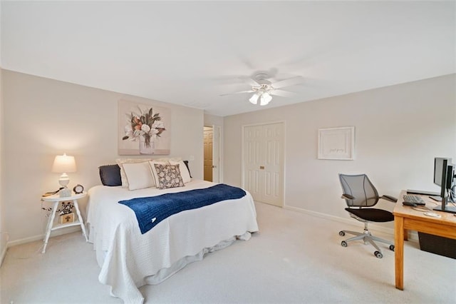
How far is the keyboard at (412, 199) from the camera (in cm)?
217.6
